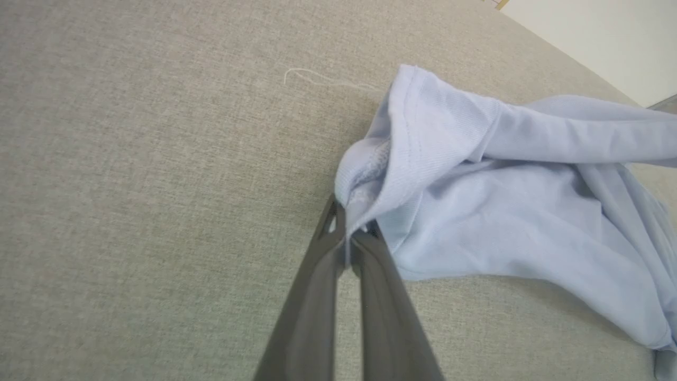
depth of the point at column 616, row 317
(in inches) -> The depth is 8.1 in.
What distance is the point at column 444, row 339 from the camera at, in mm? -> About 165 mm from the camera.
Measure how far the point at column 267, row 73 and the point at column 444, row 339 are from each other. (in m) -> Straight line: 0.209 m.
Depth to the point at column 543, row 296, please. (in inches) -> 8.0 in from the camera.
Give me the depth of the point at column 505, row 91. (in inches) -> It's about 10.3 in away.
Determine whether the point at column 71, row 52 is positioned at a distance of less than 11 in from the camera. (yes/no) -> Yes.
